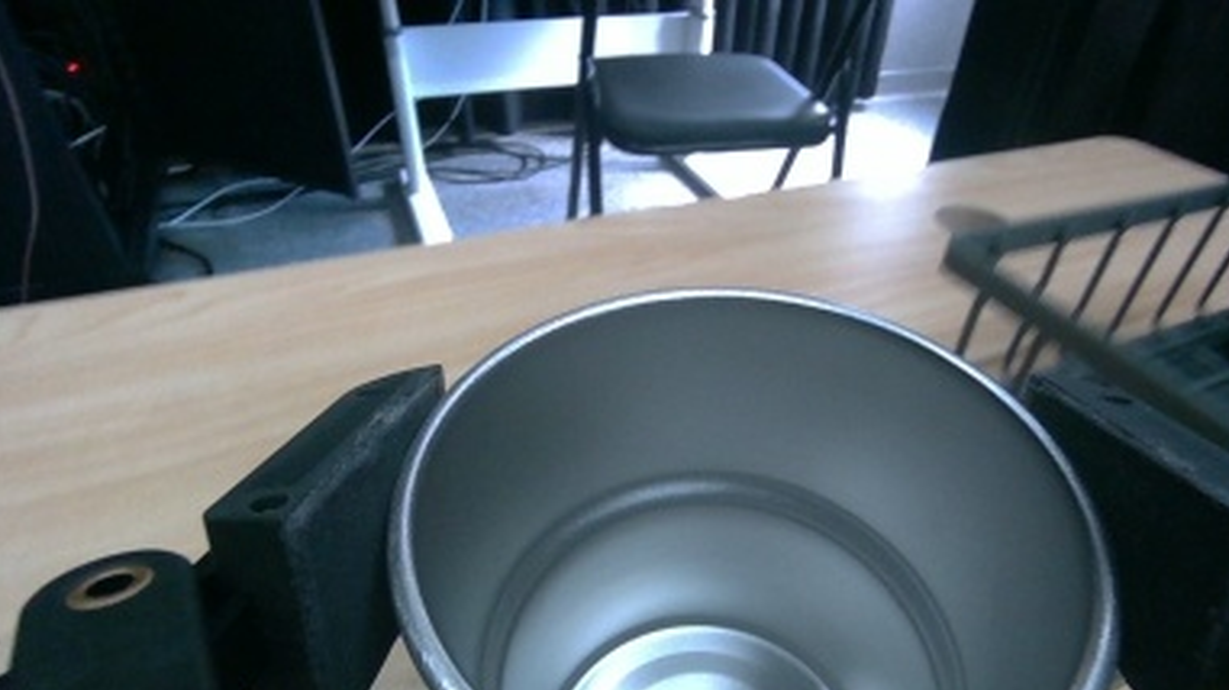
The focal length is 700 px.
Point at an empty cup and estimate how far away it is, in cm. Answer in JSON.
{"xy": [740, 643], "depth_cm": 11.5}
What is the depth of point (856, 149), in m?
2.199
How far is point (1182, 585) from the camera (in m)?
0.069
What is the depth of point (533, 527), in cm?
9.8
